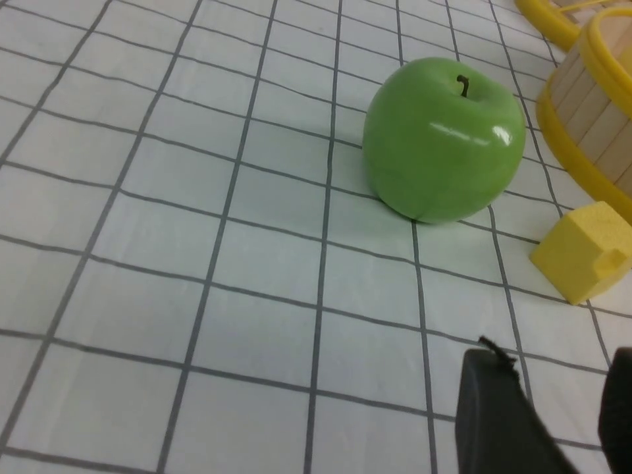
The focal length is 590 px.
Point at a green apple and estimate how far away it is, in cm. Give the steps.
Location: (443, 129)
Edge pixels: (399, 212), (480, 74)
Apparent size = √((480 - 399)² + (212 - 74)²) = 160 px
True size ≈ 7.7 cm
Distance = focal length · true size / apparent size = 590 · 7.7 / 160 = 28.4 cm
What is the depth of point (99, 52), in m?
0.32
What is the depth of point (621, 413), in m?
0.11
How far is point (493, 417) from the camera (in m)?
0.09
